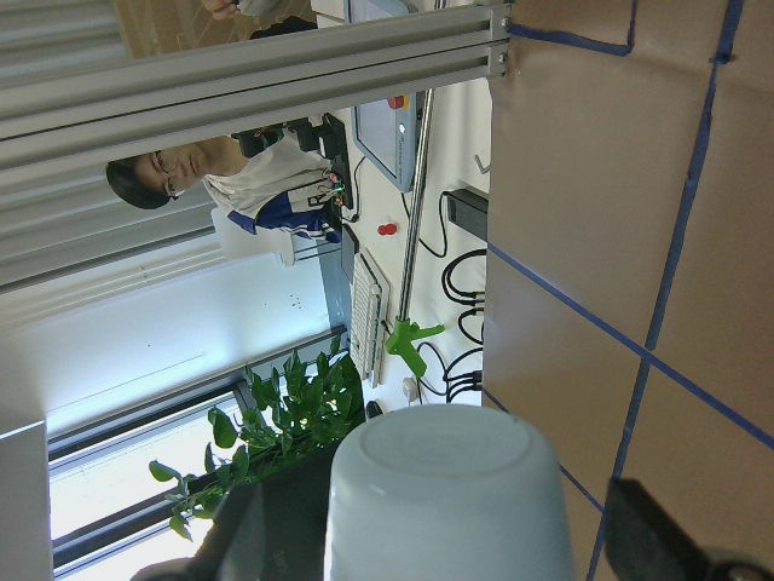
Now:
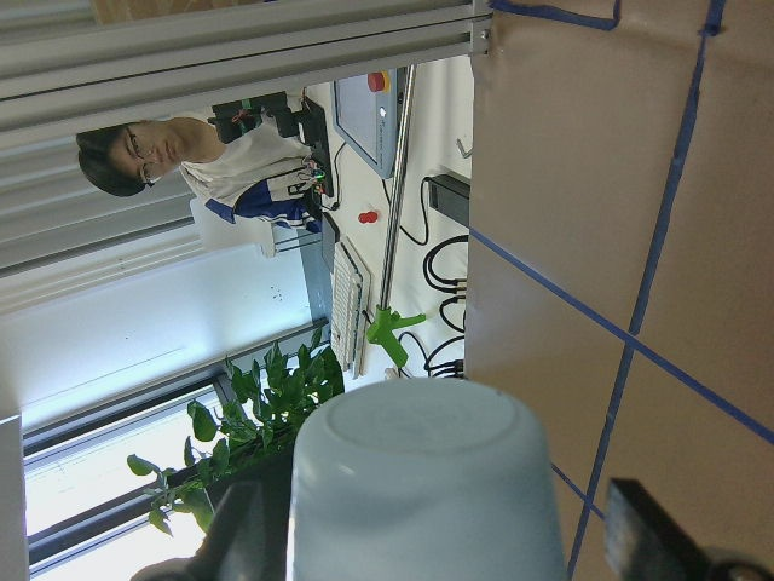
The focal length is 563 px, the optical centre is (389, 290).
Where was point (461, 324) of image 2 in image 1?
[479, 336]
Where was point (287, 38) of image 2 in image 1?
[312, 66]
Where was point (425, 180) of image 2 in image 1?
[443, 195]
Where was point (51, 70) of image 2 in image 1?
[93, 102]
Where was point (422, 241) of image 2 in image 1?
[441, 253]
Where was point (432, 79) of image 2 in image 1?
[450, 98]
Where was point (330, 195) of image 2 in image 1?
[350, 207]
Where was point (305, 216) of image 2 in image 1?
[324, 226]
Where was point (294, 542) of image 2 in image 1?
[332, 553]
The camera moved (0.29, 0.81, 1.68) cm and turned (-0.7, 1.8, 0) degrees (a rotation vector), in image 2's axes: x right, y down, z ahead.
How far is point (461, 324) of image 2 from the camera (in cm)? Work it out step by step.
Match in image 1: (479, 336)
Lens distortion: small
With the camera's turn undone = (479, 336) rotated by (0.7, -1.8, 0) degrees = (461, 329)
Parallax in y = 329 − 324 = 5 px, too small to triangulate
Depth ≈ 84.5 cm
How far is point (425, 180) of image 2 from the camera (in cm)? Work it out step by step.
Match in image 1: (443, 195)
Lens distortion: small
With the camera's turn undone = (443, 195) rotated by (0.7, -1.8, 0) degrees = (425, 188)
Parallax in y = 188 − 180 = 8 px, too small to triangulate
Depth ≈ 84.7 cm
